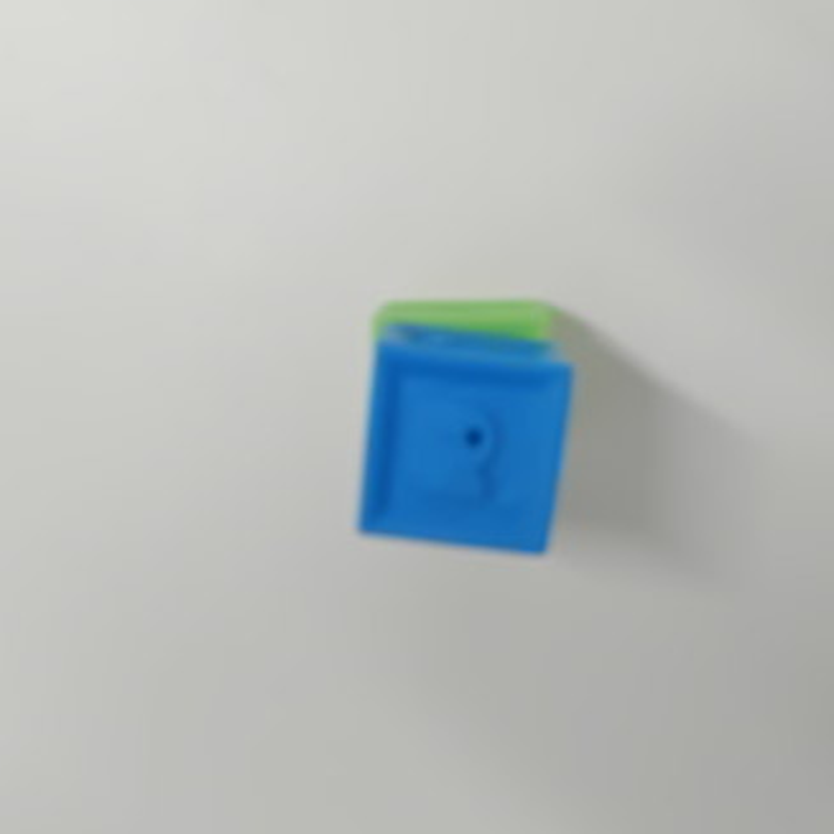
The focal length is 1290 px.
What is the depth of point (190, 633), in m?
0.470
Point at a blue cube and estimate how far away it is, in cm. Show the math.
Position in the image: (465, 429)
Endpoints: (369, 426), (562, 450)
Apparent size = sqrt((562 - 369)**2 + (450 - 426)**2) = 194 px
Real size ~ 5.2 cm
Depth = focal length * real size / apparent size = 1290 * 5.2 / 194 = 34.6 cm
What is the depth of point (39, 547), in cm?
46.1
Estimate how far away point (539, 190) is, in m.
0.429
